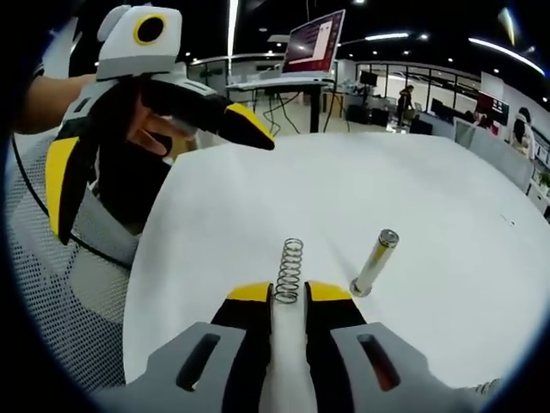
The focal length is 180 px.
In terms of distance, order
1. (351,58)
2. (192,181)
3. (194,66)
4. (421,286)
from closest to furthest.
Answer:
(421,286) → (192,181) → (194,66) → (351,58)

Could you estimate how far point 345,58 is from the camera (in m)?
4.106

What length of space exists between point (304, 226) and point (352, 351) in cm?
13.3

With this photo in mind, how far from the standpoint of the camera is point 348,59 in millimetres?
4102

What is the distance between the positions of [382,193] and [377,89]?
19.002 feet

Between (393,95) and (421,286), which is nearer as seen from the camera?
(421,286)

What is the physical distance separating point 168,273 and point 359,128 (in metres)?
4.172

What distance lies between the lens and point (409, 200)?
0.203m

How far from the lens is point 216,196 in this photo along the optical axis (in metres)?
0.219

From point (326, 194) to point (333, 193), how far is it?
0.011 metres

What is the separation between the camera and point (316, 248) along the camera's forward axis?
15.0 centimetres

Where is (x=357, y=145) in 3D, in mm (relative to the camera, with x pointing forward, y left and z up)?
(377, -174, 136)

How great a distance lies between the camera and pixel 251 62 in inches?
155.37

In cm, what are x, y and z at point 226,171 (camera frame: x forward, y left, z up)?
(27.5, 8.7, 5.3)

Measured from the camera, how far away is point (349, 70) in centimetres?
431.0

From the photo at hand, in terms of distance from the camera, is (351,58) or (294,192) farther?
(351,58)

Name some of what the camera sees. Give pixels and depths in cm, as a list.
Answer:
- pin (375, 262): 9.4 cm
- spring (290, 264): 13.7 cm

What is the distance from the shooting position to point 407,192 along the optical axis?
0.718 ft
